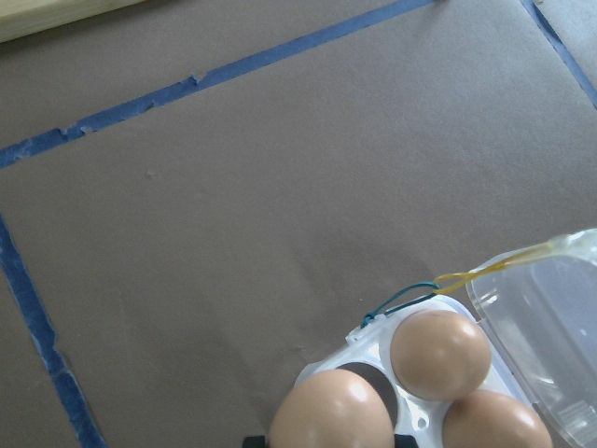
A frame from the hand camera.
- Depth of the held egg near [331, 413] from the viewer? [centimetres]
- 14.7 centimetres
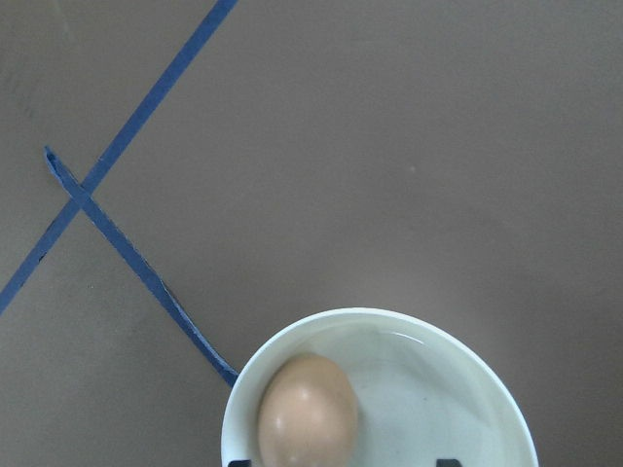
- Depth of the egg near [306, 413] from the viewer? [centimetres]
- 18.7 centimetres
